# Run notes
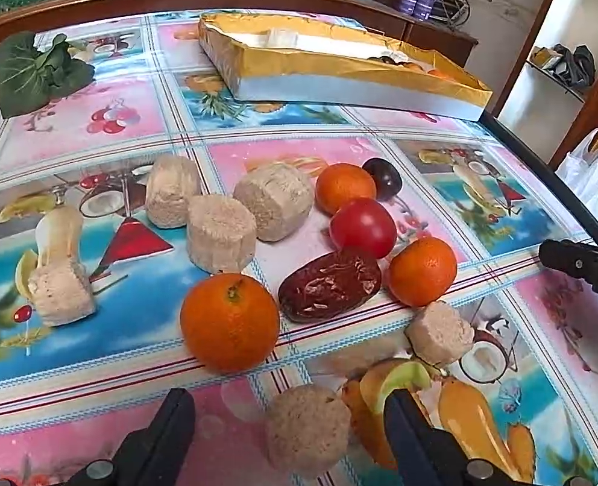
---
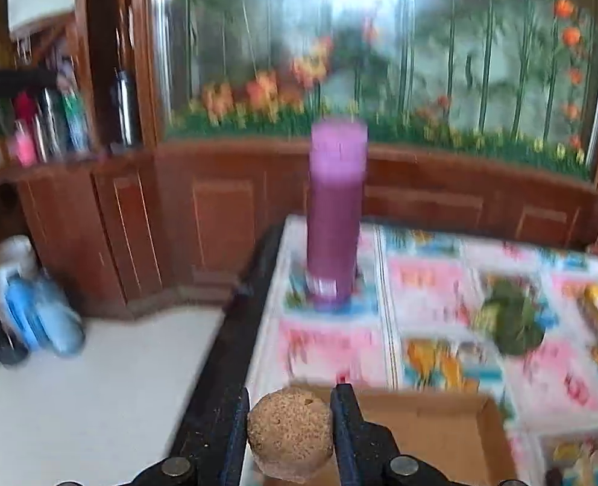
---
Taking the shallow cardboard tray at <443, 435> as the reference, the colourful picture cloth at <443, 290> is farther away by 0.206 m.
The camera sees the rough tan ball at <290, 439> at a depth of 0.096 m.
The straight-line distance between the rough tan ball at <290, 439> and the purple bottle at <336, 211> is 0.331 m.
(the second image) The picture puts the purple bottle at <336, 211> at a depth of 0.411 m.
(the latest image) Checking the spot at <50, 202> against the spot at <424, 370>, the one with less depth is the spot at <424, 370>.
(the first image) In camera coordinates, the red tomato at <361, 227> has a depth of 0.169 m.
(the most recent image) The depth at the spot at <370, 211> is 1.333 m.
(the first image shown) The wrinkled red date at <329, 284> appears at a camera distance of 0.144 m.
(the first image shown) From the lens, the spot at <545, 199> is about 0.301 m away.
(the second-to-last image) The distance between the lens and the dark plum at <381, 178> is 0.214 m.
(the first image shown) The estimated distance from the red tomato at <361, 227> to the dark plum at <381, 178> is 0.058 m.
